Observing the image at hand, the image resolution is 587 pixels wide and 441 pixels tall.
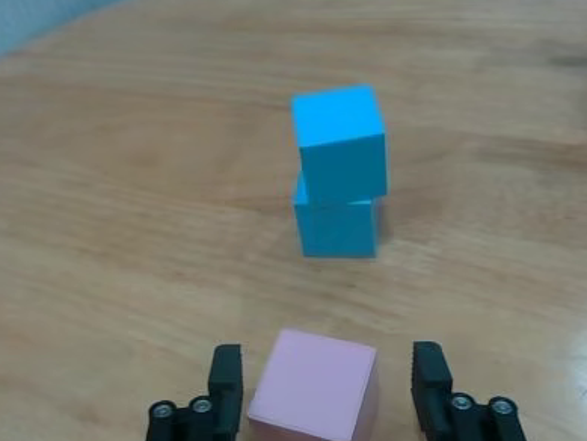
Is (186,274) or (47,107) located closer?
(186,274)

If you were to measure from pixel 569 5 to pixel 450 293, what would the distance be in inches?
9.18

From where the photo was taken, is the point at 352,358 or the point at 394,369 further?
the point at 394,369

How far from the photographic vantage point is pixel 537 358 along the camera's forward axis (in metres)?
0.195

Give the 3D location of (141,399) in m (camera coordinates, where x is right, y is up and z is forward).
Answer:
(-0.053, -0.062, 0.207)

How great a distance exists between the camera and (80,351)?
8.85 inches

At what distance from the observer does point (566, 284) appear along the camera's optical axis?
0.214 meters

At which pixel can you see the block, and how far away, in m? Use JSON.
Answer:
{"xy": [314, 396], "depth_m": 0.164}

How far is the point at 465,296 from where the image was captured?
21.6 cm

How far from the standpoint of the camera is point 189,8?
43.2 centimetres

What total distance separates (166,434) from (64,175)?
20.4 centimetres

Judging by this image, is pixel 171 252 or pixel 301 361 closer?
pixel 301 361

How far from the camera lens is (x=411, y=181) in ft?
0.865

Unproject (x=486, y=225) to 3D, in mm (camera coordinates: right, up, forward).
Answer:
(78, -2, 239)

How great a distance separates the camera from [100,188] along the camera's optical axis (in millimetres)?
295

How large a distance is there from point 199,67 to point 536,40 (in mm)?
199

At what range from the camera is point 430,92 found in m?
0.310

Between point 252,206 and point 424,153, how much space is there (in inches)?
3.31
